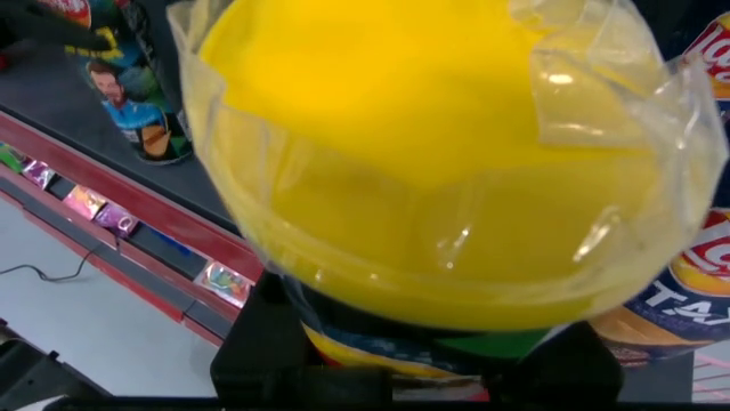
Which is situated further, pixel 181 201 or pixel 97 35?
pixel 181 201

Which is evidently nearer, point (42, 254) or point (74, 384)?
point (74, 384)

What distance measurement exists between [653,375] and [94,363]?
1.36 metres

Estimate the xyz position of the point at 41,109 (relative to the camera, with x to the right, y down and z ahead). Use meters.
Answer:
(-0.390, -0.118, 0.450)

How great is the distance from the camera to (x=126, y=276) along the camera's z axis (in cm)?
118.5

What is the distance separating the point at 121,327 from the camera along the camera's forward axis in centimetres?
115.2

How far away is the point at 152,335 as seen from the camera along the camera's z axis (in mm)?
1130

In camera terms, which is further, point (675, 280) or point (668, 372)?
point (668, 372)

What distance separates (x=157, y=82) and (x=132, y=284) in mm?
1090

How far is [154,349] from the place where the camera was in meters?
1.11

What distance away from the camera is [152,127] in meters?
0.34

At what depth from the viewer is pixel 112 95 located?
31.0 cm

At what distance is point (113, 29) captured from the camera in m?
0.27

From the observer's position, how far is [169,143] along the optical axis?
363mm

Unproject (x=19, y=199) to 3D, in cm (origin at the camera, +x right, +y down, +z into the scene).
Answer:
(-124.1, -2.5, 134.5)

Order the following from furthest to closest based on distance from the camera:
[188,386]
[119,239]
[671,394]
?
1. [188,386]
2. [119,239]
3. [671,394]

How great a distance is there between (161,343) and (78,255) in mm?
479

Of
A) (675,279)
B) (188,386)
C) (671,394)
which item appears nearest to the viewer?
(675,279)

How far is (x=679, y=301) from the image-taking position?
6.11 inches

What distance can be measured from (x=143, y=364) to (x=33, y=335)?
39.9cm

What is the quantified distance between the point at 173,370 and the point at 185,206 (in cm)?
94.1

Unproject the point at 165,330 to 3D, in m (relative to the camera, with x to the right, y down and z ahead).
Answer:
(-0.602, 0.379, 1.135)

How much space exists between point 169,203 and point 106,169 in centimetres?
9.2
